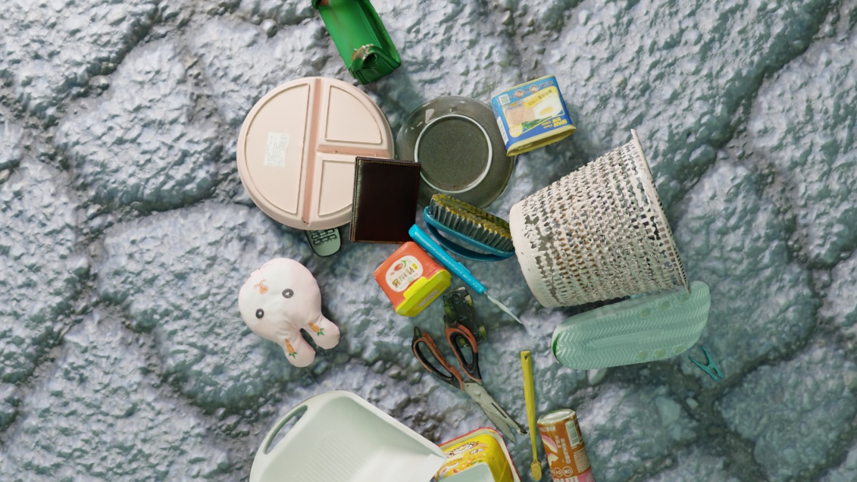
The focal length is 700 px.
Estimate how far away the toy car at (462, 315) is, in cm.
101.3
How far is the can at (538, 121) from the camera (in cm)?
98.6
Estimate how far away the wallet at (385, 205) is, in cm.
99.4
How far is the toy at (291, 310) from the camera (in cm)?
102.1
